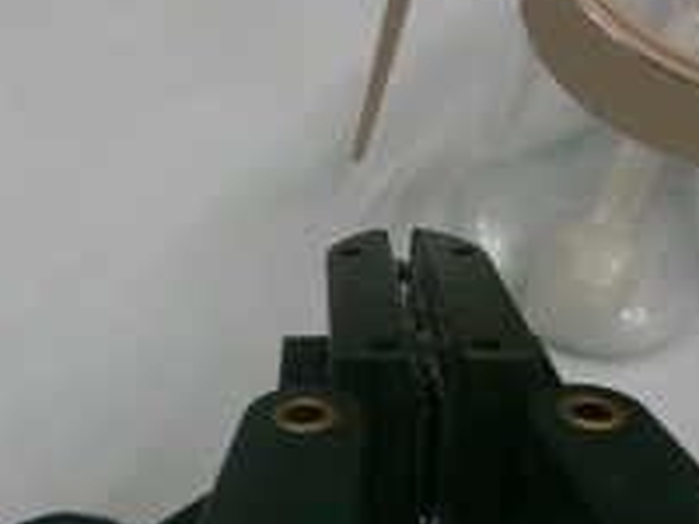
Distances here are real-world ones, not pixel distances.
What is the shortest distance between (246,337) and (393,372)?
12.0 centimetres

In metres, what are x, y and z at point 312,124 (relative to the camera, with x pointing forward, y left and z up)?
(0.243, 0.012, 0.043)

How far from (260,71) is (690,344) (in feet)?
0.516

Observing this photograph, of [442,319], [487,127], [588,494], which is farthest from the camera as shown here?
[487,127]

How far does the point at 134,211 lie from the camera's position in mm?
217

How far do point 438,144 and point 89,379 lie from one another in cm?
12.7

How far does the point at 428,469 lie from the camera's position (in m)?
0.086

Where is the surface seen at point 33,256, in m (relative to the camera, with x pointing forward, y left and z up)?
(0.205, 0.086, 0.001)

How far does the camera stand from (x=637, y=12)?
0.472ft

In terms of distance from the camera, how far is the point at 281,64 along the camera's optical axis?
0.257 m

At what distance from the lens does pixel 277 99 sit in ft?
0.812

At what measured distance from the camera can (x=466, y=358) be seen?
0.081 metres

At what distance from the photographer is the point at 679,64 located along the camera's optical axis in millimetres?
128

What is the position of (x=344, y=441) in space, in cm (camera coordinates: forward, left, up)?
(7.1, 0.1, -1.7)

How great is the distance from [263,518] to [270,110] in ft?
0.648

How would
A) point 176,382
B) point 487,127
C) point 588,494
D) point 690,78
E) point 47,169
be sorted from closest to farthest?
point 588,494 < point 690,78 < point 176,382 < point 47,169 < point 487,127

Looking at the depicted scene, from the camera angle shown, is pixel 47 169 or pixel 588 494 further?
pixel 47 169

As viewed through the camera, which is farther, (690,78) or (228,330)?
(228,330)

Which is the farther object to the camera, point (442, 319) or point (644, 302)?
point (644, 302)

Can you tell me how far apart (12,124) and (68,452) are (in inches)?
4.29

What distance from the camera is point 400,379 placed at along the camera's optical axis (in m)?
0.082

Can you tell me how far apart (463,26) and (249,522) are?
24.6cm

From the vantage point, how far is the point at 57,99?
0.239 metres
